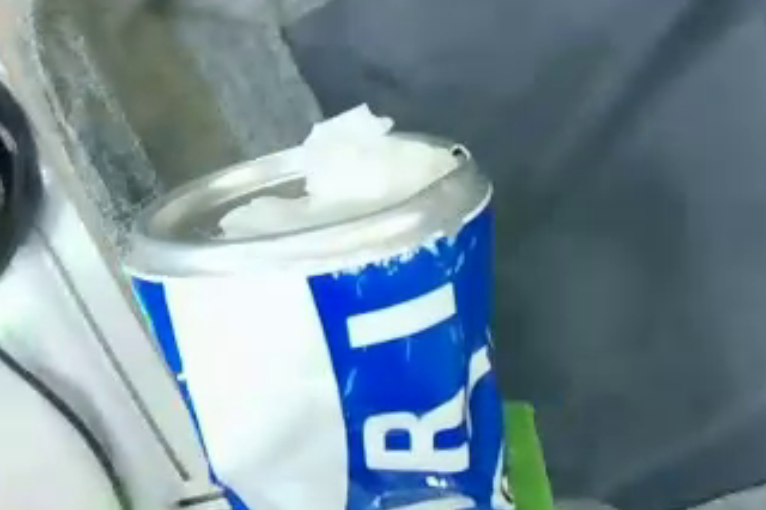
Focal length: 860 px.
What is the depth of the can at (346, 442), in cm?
9.9
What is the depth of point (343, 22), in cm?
23.8
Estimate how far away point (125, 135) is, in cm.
19.1
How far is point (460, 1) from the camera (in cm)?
23.1
